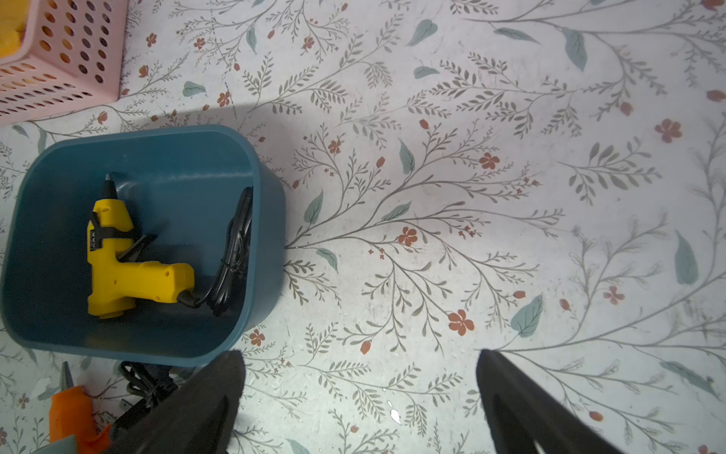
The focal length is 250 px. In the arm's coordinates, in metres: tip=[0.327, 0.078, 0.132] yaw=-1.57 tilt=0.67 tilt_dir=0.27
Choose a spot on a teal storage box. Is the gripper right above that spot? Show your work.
Teal storage box: pixel (182, 172)
Going straight down, the gripper lands at: (391, 313)
Offset right in the image ≈ -0.223 m
Offset up in the image ≈ 0.129 m
Image right, in the arm's axes = (cos(yaw), sin(yaw)) = (cos(-1.57), sin(-1.57)) = (0.001, -1.000)
Image up, in the arm's axes = (-sin(yaw), cos(yaw)) = (1.000, 0.001)
Move = offset right × image right + offset up × image up = -0.223 × (0.001, -1.000) + 0.129 × (1.000, 0.001) = (0.129, 0.223) m
Target = tip + move = (0.327, 0.078) + (0.129, 0.223) = (0.456, 0.301) m
Distance to move = √(0.129² + 0.223²) = 0.258 m
Lined up (within 0.02 m)? 0.258 ≥ 0.02, so no
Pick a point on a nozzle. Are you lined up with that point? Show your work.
Nozzle: pixel (109, 186)
Going straight down, the gripper lands at: (391, 313)
Offset right in the image ≈ -0.290 m
Offset up in the image ≈ 0.111 m
Image right, in the arm's axes = (cos(yaw), sin(yaw)) = (cos(-1.57), sin(-1.57)) = (0.001, -1.000)
Image up, in the arm's axes = (-sin(yaw), cos(yaw)) = (1.000, 0.001)
Move = offset right × image right + offset up × image up = -0.290 × (0.001, -1.000) + 0.111 × (1.000, 0.001) = (0.111, 0.290) m
Target = tip + move = (0.327, 0.078) + (0.111, 0.290) = (0.438, 0.368) m
Distance to move = √(0.111² + 0.290²) = 0.311 m
Lined up (within 0.02 m)? 0.311 ≥ 0.02, so no
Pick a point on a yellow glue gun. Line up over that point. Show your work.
Yellow glue gun: pixel (124, 281)
Going straight down, the gripper lands at: (391, 313)
Offset right in the image ≈ -0.241 m
Offset up in the image ≈ 0.022 m
Image right, in the arm's axes = (cos(yaw), sin(yaw)) = (cos(-1.57), sin(-1.57)) = (0.001, -1.000)
Image up, in the arm's axes = (-sin(yaw), cos(yaw)) = (1.000, 0.001)
Move = offset right × image right + offset up × image up = -0.241 × (0.001, -1.000) + 0.022 × (1.000, 0.001) = (0.022, 0.241) m
Target = tip + move = (0.327, 0.078) + (0.022, 0.241) = (0.349, 0.319) m
Distance to move = √(0.022² + 0.241²) = 0.242 m
Lined up to begin with (within 0.02 m)? 0.242 ≥ 0.02, so no
